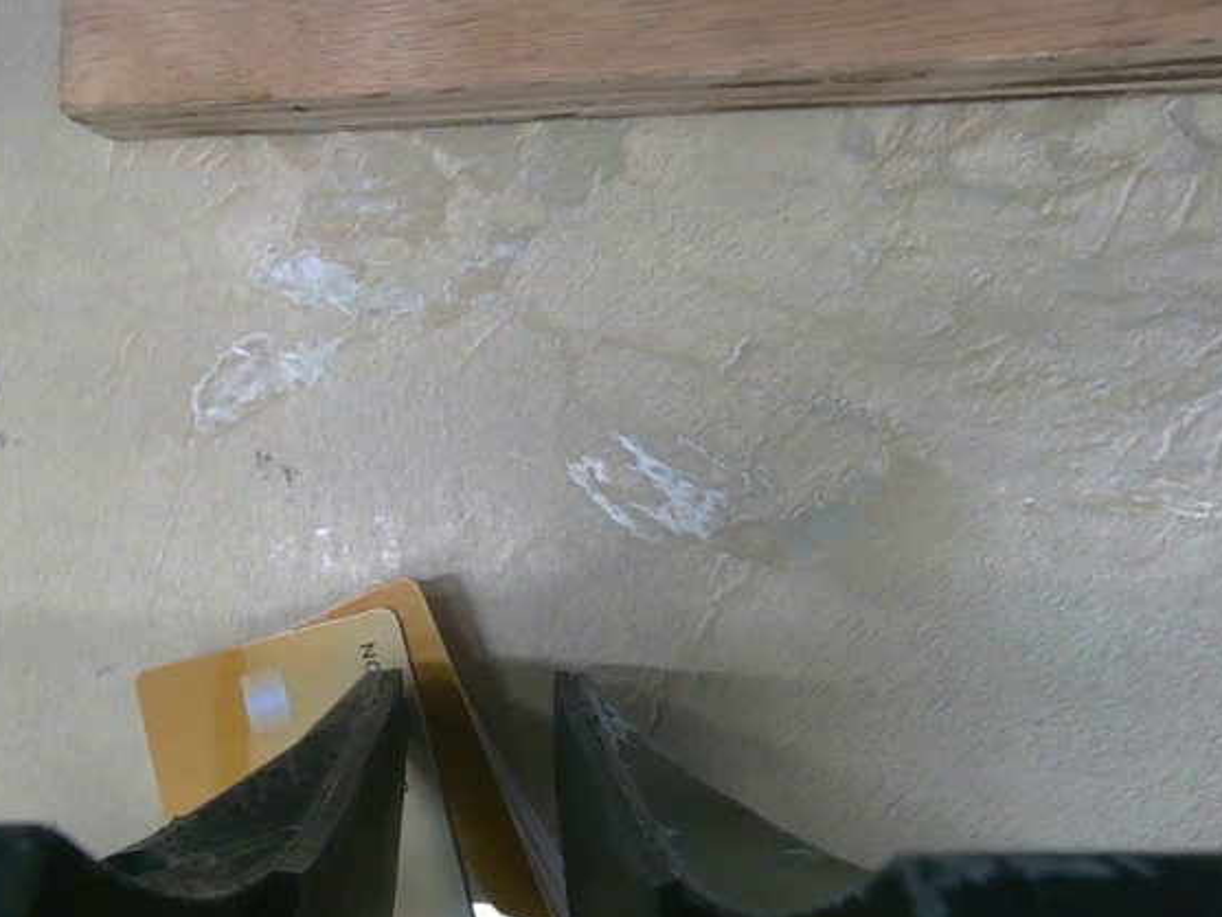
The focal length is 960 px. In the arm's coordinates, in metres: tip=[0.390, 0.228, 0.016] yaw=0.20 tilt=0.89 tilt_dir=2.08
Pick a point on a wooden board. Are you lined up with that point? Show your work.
Wooden board: pixel (185, 62)
Where the gripper would land if lowered straight down: (504, 695)
Gap right in the image: about -0.051 m
Gap up in the image: about 0.106 m
Image right, in the arm's axes = (cos(yaw), sin(yaw)) = (cos(0.20), sin(0.20)) = (0.980, 0.199)
Image up, in the arm's axes = (-sin(yaw), cos(yaw)) = (-0.199, 0.980)
Move = gap right * image right + gap up * image up = -0.051 * (0.980, 0.199) + 0.106 * (-0.199, 0.980) = (-0.071, 0.094) m
Target = tip + move = (0.390, 0.228) + (-0.071, 0.094) = (0.319, 0.322) m
Length of the move = sqrt((-0.071)^2 + 0.094^2) = 0.118 m
Lined up (within 0.02 m)? 0.118 >= 0.02, so no
